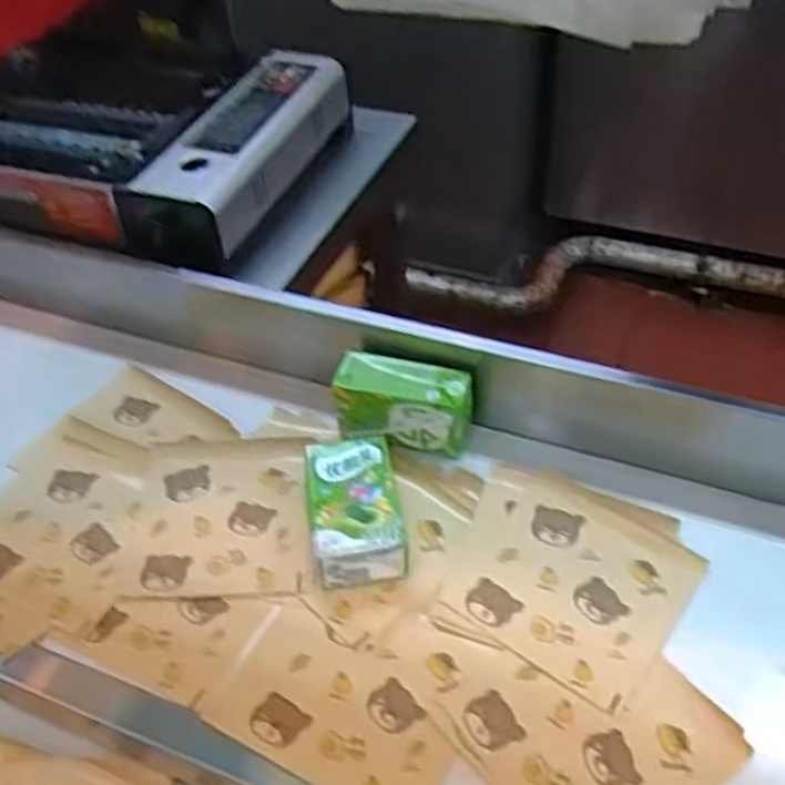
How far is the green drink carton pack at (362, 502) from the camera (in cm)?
63.4
